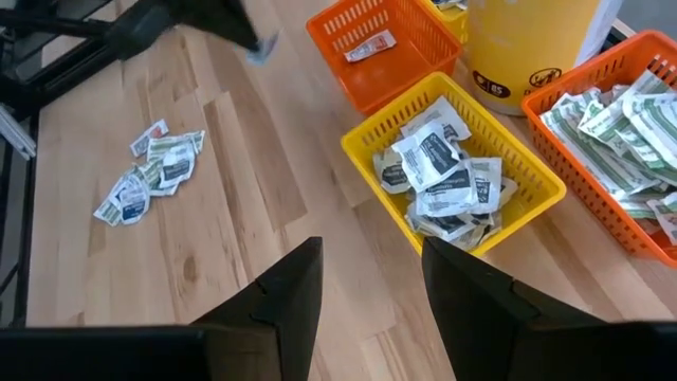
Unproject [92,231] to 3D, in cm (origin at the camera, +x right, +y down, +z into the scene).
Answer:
(-34.5, 5.5, 46.7)

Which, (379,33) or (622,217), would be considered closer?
(622,217)

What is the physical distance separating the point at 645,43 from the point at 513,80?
0.327ft

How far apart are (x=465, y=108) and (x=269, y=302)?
0.28m

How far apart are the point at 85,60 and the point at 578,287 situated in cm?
79.8

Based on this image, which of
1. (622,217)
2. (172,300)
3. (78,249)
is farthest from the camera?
(78,249)

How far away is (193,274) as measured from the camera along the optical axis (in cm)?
38.8

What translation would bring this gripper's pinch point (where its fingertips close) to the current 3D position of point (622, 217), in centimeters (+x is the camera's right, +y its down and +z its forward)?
(17.4, -0.1, 11.6)

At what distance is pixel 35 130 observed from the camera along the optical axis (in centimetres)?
60.6

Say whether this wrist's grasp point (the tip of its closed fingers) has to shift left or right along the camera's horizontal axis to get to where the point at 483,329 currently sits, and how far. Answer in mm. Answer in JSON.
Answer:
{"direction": "right", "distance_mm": 18}

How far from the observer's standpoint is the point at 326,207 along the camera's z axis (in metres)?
0.36

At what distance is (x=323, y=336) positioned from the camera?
0.32 metres

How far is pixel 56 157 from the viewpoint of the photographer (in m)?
0.56

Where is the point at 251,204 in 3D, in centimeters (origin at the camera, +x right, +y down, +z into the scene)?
(-10.7, 1.6, 39.8)

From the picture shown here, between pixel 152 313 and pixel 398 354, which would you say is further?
pixel 152 313

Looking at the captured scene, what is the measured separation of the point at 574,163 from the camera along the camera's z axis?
0.804ft

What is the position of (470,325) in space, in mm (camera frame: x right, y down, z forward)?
(28, 29, 74)

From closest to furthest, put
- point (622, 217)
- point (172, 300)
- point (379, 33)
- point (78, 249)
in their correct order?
point (622, 217) → point (172, 300) → point (379, 33) → point (78, 249)

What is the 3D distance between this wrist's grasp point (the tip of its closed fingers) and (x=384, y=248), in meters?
0.23

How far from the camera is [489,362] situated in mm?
67

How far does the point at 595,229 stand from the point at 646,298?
58mm

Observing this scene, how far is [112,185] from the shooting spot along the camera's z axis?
0.49m

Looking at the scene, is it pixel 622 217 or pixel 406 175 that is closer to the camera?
pixel 622 217

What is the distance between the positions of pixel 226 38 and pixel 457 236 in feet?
0.93

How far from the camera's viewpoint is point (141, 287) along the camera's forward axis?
40.4 centimetres

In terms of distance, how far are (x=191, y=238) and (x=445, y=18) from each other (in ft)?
1.20

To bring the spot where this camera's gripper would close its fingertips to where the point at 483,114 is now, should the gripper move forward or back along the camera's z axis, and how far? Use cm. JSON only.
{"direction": "forward", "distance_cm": 17.2}
